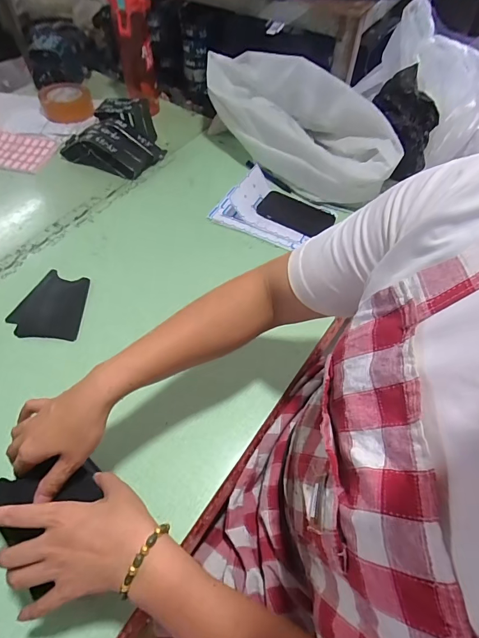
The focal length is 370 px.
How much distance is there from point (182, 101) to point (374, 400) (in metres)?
1.05

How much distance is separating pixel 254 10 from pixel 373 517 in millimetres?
848

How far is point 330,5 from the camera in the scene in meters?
0.66

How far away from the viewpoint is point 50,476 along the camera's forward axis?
1.186 feet

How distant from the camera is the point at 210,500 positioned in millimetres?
458

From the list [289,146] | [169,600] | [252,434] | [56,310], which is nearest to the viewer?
[169,600]

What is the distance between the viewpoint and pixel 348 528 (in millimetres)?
250

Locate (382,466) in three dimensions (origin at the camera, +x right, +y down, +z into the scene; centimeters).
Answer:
(9.2, 9.5, 24.1)

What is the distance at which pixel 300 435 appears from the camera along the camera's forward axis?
39.9 centimetres

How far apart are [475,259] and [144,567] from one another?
12.82 inches

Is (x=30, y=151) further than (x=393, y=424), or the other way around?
(x=30, y=151)

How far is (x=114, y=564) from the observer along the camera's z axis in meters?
0.30

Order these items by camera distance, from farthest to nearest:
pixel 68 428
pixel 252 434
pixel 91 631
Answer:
pixel 252 434 > pixel 91 631 > pixel 68 428

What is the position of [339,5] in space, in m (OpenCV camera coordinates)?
(0.178, -0.561, 0.666)

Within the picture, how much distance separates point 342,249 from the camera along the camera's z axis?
1.071 ft

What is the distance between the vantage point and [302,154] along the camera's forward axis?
71.8 centimetres

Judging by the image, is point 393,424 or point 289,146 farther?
point 289,146

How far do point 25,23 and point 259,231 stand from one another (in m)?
1.80

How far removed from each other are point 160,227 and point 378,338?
23.07 inches

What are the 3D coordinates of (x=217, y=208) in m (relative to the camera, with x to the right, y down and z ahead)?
(-0.044, -0.223, 0.756)

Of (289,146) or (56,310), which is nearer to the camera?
(56,310)

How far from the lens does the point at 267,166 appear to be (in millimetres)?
783

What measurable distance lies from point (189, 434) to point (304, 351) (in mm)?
216
